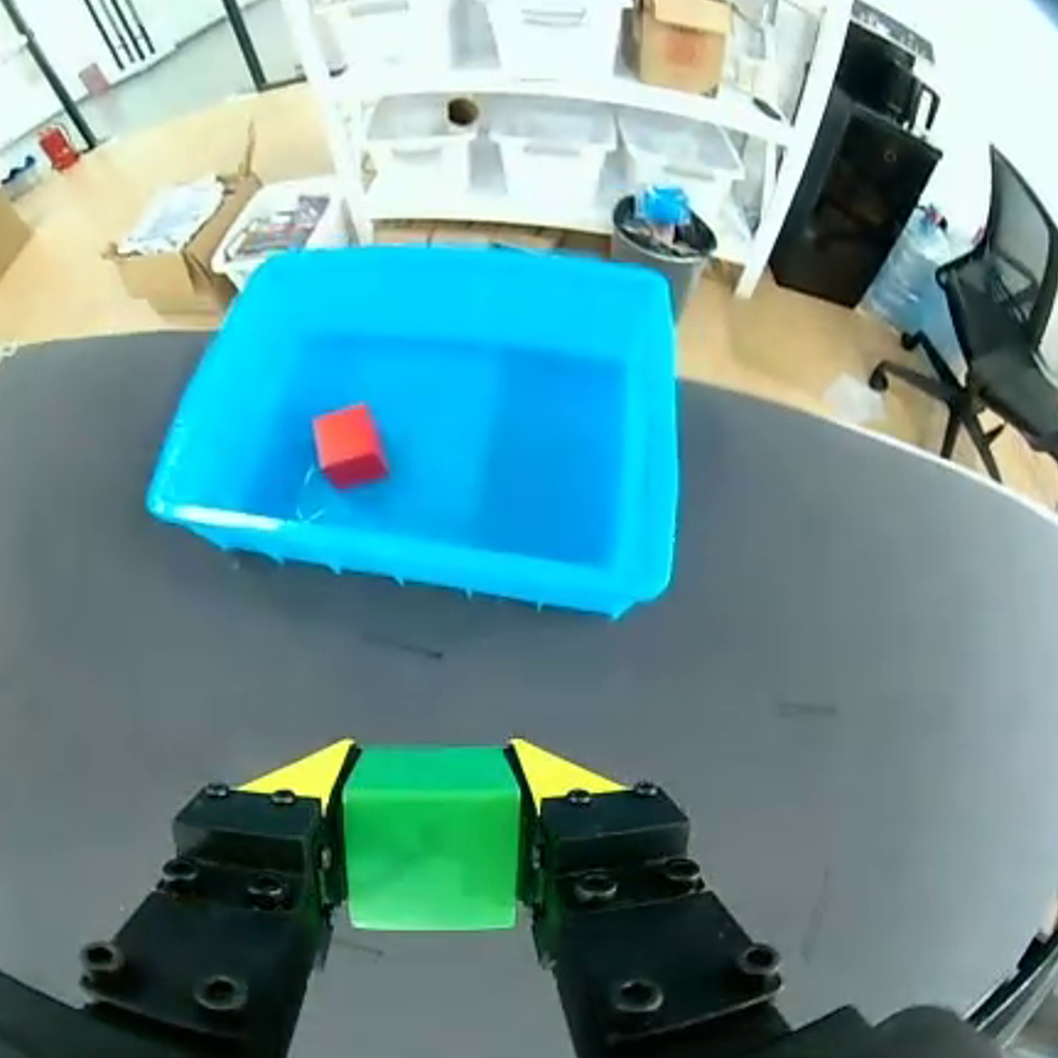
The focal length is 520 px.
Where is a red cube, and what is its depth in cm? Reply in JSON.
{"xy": [344, 440], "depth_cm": 24.8}
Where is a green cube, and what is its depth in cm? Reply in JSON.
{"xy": [428, 833], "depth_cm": 8.7}
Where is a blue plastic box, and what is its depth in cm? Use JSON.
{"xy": [543, 519], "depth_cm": 25.7}
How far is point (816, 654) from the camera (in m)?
0.22
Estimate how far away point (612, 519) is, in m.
0.25
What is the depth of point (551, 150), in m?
0.93
